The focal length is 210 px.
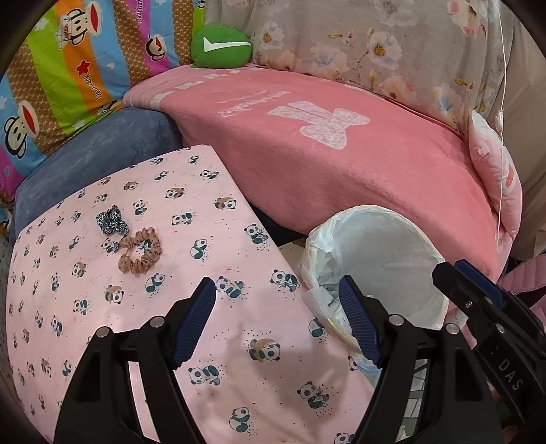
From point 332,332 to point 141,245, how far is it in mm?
290

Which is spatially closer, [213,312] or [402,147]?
[213,312]

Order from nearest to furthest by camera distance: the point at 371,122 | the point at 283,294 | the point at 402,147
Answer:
the point at 283,294 → the point at 402,147 → the point at 371,122

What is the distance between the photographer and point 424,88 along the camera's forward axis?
1.884 ft

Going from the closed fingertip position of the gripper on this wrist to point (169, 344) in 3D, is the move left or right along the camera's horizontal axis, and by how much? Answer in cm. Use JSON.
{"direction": "left", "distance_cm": 4.2}

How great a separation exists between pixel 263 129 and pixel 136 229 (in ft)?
1.057

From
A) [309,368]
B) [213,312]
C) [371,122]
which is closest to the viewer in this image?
[309,368]

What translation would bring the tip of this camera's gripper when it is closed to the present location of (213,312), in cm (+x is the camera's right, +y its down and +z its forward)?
(-7.6, 6.9, 9.3)

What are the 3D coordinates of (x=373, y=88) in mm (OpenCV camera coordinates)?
(434, -615, 743)

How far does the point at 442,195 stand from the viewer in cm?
35.2

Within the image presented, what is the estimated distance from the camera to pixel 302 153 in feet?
1.312

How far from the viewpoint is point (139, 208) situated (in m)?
0.309

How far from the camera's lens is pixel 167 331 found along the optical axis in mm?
70

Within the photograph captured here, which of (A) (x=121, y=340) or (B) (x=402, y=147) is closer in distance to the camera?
(A) (x=121, y=340)

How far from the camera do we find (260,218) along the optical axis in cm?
58.8

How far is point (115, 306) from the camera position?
0.203 meters

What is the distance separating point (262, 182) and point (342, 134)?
22.3cm

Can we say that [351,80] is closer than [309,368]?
No

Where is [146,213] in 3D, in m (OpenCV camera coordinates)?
(-0.221, -0.017, 0.303)

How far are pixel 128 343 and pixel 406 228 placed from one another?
15.63 inches

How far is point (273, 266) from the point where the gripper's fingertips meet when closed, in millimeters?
140

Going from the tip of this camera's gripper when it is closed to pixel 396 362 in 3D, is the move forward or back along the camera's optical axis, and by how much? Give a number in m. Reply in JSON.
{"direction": "back", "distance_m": 0.082}

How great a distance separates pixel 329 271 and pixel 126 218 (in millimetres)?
423

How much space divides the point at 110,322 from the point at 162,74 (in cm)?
109.2

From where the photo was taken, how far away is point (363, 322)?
0.078 metres

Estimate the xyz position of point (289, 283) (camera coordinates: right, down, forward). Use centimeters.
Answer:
(1.4, 7.4, 25.6)

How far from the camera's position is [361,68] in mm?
689
